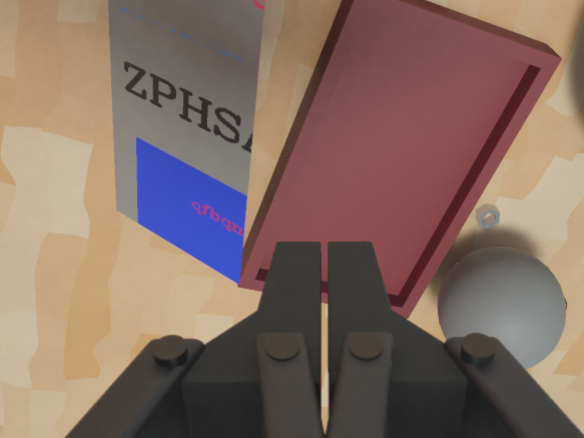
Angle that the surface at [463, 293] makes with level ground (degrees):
78 deg
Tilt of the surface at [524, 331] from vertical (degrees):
66 deg
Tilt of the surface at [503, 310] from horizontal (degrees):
49 deg
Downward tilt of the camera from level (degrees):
53 deg
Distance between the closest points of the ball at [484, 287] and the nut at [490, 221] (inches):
0.3 in
